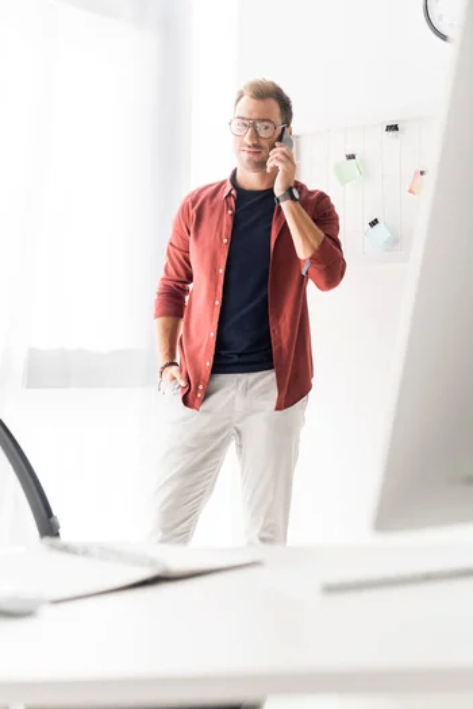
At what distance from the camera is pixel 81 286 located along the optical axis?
8.73 ft

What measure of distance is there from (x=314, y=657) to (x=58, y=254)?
2.10 metres

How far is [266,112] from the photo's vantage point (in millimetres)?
2460

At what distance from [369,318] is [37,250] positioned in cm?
109

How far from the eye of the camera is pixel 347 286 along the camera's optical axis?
9.36 feet

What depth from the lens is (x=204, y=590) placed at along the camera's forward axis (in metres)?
0.85

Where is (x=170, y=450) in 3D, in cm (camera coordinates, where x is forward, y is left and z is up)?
(248, 19, -28)

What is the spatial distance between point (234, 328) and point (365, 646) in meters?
1.81

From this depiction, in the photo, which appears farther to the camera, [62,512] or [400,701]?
[62,512]

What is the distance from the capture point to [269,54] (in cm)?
306

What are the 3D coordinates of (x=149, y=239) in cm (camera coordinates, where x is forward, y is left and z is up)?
(287, 29, 39)

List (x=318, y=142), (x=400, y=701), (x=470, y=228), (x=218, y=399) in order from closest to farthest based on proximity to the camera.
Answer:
(x=470, y=228) → (x=400, y=701) → (x=218, y=399) → (x=318, y=142)

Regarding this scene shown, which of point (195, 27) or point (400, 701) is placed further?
point (195, 27)

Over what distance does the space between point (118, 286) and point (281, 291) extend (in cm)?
61

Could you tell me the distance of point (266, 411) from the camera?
240 cm

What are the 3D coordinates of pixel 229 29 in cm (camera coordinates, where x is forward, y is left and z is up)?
(316, 3, 121)

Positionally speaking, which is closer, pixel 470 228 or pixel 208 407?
pixel 470 228

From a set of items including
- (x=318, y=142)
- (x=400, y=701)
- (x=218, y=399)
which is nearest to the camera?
(x=400, y=701)

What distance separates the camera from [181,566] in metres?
0.93

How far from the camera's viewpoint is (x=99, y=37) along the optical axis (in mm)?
2688

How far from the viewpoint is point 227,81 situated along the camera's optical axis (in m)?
3.16

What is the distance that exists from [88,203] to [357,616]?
2126 millimetres

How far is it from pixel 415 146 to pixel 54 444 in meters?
1.48
